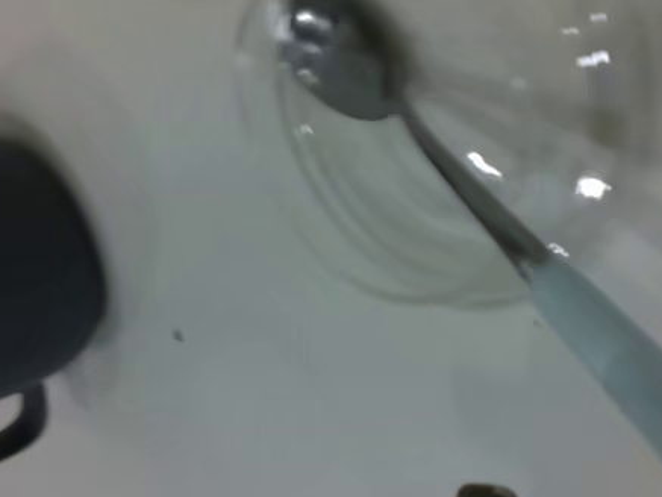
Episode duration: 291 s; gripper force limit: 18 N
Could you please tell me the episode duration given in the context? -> The episode duration is 291 s.
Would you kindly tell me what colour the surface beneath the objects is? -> The surface is a pale greyish white.
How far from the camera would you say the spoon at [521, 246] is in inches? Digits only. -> 7.6
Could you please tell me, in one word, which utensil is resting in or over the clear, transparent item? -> Spoon
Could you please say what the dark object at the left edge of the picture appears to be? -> It appears to be a dark mug with a handle.
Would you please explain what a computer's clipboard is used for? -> A clipboard temporarily holds copied or cut data so that it can be pasted elsewhere.
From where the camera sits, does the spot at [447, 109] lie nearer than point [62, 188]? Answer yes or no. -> yes
